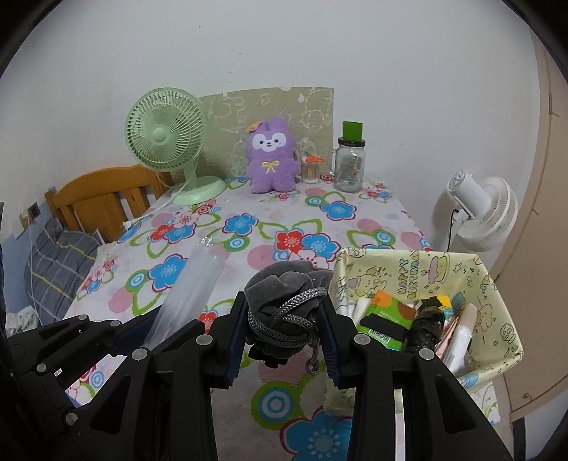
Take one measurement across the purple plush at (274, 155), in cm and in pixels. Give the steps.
Physical size: about 12.4 cm
Endpoints: (247, 158), (293, 153)
Size in pixels = sqrt((293 - 247)^2 + (158 - 153)^2) = 46 px
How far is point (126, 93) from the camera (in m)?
0.48
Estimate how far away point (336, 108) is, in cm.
54.8
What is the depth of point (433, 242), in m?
0.81
